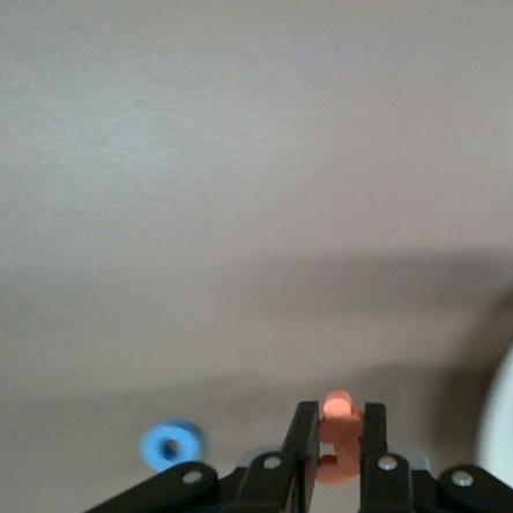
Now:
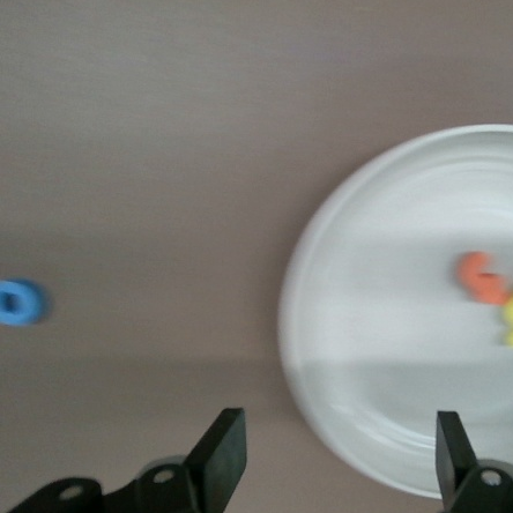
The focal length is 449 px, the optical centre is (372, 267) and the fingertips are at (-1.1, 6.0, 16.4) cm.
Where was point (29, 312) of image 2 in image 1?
[188, 457]
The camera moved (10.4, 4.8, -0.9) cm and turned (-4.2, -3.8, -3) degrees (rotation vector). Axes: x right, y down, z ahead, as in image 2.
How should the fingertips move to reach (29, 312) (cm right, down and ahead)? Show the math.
Same point in image 1: (188, 457)
Lens distortion: small
With the camera's turn undone = (188, 457) rotated by (4.2, 3.8, 3) degrees = (218, 407)
Shift in x = 218 − 29 = 189 px
Pixels from centre = 218 − 372 = -154 px
Depth = (focal length × move right − pixels from centre × move ahead) / shift = (449 × 10.4 − (-154) × (-0.9)) / 189 = (4669.6 − 138.6) / 189 = 4531 / 189 = 24.0 cm
Right of the camera ≈ -18.6 cm
Down from the camera ≈ 2.4 cm
Offset = (right, down, depth) − fingertips = (-18.6, 2.4, 24.0) − (-1.1, 6.0, 16.4) = (-17.5, -3.6, 7.6) cm
Would closing now pinch that exact spot? no
